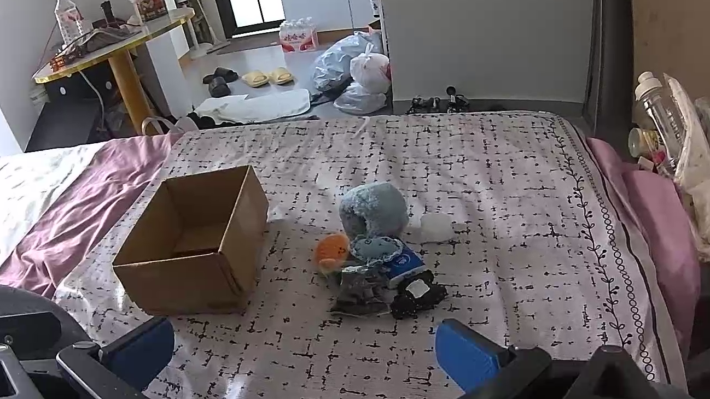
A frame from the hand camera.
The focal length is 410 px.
estimated depth of the cardboard box at (198, 272): 0.434 meters.
width of the small orange plush at (332, 252): 0.043 meters.
the pale blue plush at (372, 210) z-depth: 0.490 meters.
